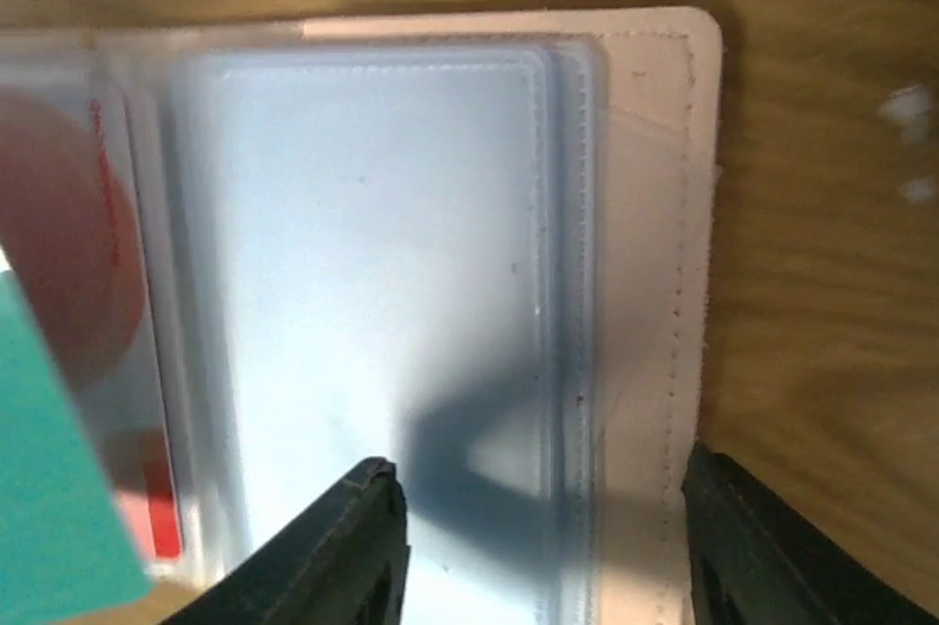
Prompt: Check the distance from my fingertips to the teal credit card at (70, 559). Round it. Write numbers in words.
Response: seven centimetres

